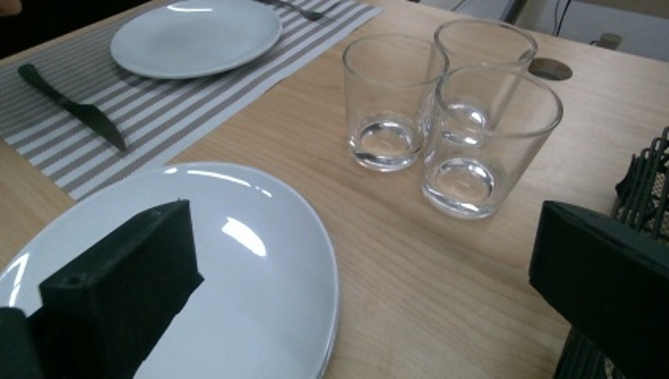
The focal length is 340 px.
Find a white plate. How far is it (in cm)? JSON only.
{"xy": [193, 38], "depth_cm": 43.2}
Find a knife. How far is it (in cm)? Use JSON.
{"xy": [87, 112], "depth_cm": 33.3}
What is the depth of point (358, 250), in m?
0.24
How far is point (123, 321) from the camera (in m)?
0.06
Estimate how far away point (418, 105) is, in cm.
23.2
